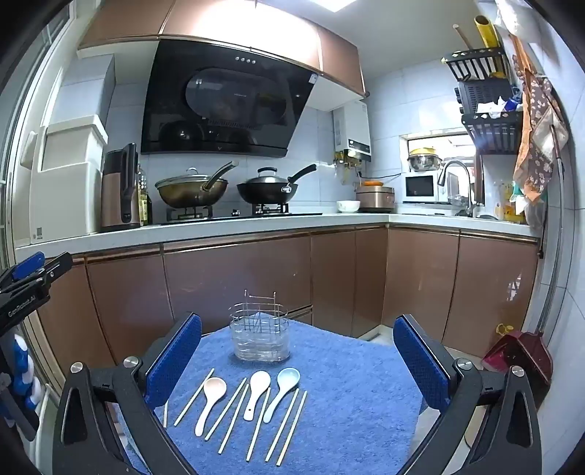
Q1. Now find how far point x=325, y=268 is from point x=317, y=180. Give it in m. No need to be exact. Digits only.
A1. 0.88

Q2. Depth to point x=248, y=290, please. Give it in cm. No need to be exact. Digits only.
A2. 77

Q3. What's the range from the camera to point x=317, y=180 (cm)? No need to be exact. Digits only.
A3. 162

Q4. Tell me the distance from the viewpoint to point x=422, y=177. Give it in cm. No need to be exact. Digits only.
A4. 148

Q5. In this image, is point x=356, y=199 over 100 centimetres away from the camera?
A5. yep

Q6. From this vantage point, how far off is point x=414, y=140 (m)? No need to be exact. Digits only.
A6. 1.58

